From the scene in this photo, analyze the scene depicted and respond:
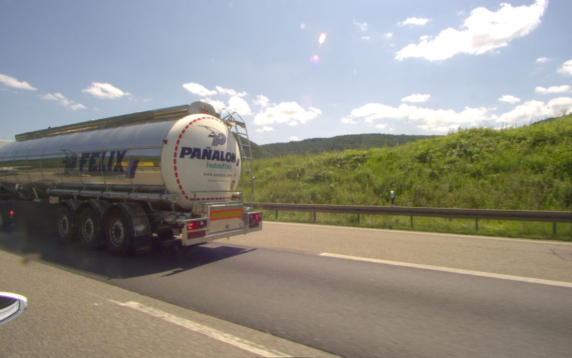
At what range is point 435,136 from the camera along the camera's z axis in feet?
58.1

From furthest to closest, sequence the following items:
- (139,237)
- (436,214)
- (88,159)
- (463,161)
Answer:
(463,161), (436,214), (88,159), (139,237)

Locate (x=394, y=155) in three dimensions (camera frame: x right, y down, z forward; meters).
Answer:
(6.34, -1.65, 17.16)

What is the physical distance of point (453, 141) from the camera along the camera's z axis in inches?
647

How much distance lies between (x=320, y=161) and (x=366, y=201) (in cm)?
542

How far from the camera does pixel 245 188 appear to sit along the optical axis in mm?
6873

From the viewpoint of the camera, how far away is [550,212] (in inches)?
360

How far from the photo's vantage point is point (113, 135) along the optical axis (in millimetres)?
7220

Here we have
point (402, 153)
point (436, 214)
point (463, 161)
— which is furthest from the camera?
point (402, 153)

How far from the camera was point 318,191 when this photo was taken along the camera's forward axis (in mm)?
16586

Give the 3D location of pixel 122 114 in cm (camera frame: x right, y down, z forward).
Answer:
(-434, -179, 776)

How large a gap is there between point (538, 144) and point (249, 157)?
1484 cm

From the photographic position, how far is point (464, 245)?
7596mm

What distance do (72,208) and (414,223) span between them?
1091 cm

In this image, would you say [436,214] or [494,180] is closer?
[436,214]

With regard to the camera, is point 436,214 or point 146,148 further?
point 436,214

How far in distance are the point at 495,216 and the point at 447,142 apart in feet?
27.3

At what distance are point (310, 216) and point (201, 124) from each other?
843 centimetres

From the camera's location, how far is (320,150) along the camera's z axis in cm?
2084

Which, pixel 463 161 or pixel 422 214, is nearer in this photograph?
pixel 422 214

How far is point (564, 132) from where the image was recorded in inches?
562

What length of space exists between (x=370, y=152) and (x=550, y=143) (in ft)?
28.4

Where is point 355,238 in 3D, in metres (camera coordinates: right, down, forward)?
(2.05, 1.55, 8.69)
